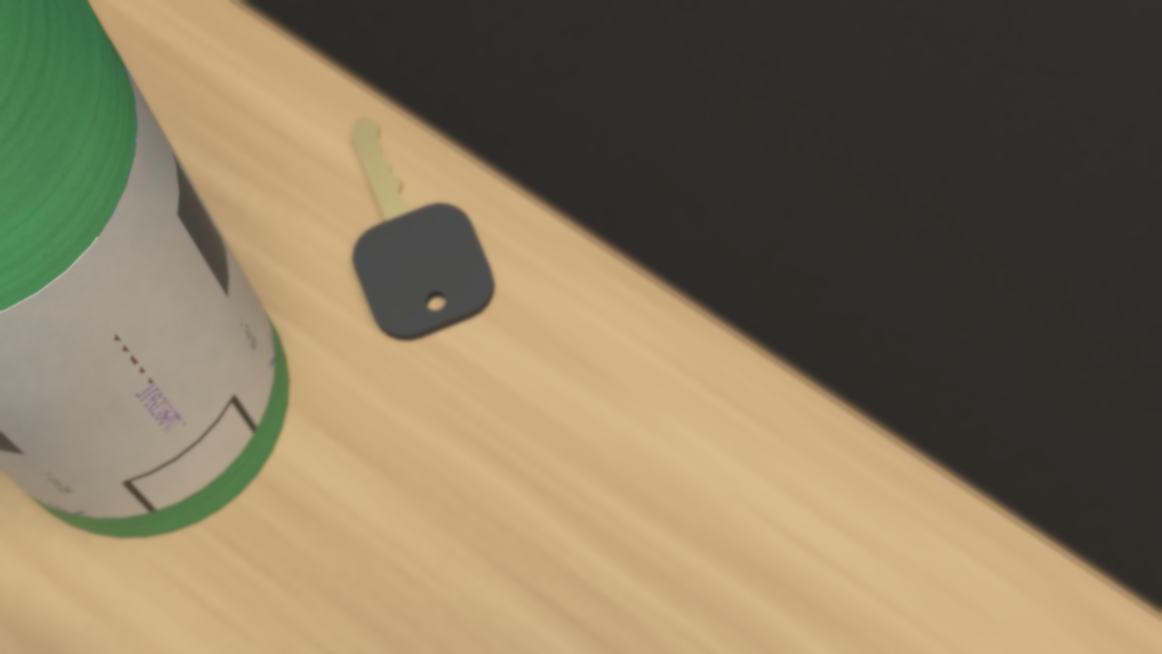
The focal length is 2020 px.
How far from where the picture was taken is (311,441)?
0.400 m

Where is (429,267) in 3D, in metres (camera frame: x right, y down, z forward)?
(-0.031, -0.012, 0.408)

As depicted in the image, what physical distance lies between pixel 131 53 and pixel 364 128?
0.056 metres

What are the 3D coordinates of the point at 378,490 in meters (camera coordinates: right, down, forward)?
(-0.040, 0.032, 0.395)

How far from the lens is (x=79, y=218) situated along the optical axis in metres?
0.287

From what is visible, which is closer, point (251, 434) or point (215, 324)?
point (215, 324)

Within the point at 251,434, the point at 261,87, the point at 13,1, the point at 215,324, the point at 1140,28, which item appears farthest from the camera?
the point at 1140,28

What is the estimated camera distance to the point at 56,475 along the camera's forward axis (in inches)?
14.03

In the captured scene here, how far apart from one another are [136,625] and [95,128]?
0.450ft

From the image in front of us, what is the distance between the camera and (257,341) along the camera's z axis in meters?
0.376

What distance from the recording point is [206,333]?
1.133 ft

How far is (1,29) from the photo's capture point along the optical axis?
0.266m

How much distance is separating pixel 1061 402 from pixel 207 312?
0.532 metres

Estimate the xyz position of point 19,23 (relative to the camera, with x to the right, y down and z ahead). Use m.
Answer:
(-0.075, -0.040, 0.269)

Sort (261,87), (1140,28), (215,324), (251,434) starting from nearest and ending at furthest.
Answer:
(215,324) < (251,434) < (261,87) < (1140,28)

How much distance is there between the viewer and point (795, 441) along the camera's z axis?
0.393 meters

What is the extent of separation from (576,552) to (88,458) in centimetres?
9.5

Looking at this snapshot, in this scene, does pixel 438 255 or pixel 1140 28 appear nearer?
pixel 438 255

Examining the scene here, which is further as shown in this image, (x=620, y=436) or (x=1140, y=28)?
(x=1140, y=28)

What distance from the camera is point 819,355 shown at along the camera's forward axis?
0.950 m

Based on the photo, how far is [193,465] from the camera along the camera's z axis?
371 mm

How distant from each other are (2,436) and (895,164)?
453mm
